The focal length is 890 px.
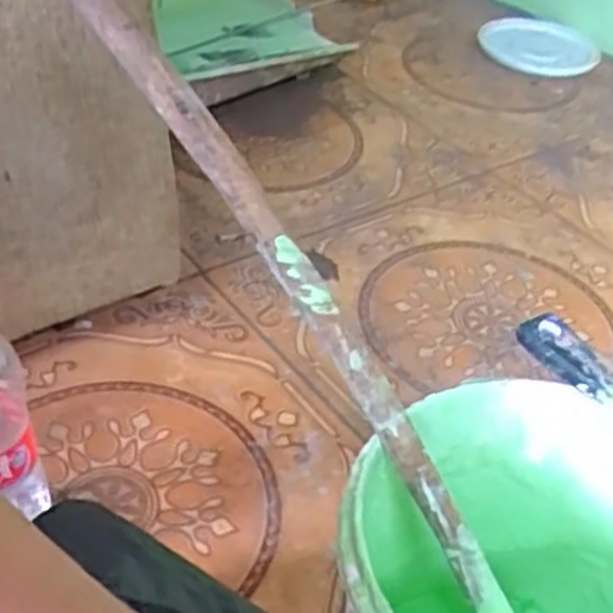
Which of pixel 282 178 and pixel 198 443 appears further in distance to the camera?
pixel 282 178

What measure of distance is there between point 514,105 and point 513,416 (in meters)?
0.783

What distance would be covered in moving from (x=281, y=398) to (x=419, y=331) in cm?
15.8

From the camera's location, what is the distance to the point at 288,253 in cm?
41.8

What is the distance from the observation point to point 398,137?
43.33 inches

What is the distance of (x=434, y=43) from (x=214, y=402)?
31.43 inches

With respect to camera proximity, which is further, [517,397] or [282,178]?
[282,178]

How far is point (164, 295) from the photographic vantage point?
0.820 meters

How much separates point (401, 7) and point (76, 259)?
3.037 ft

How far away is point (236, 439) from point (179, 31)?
0.667 meters

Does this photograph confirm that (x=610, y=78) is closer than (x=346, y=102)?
No

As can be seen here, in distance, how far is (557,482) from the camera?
0.541m

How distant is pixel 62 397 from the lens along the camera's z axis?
0.730 metres

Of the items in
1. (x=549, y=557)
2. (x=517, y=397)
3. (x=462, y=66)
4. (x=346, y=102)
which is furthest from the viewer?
(x=462, y=66)

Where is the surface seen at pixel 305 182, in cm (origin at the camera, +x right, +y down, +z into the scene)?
(-0.2, -13.9, 99.4)

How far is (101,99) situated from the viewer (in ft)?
1.929

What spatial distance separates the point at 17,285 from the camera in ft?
2.156

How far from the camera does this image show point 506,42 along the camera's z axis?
4.363ft

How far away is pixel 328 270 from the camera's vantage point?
88.1 cm

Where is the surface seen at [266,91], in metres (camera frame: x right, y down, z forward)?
(-0.052, -0.276, 1.142)

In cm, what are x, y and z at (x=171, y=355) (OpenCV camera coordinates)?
(-11.8, 4.3, 77.6)

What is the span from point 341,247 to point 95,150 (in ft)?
1.176

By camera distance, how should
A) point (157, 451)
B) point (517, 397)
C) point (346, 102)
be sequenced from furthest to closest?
point (346, 102)
point (157, 451)
point (517, 397)
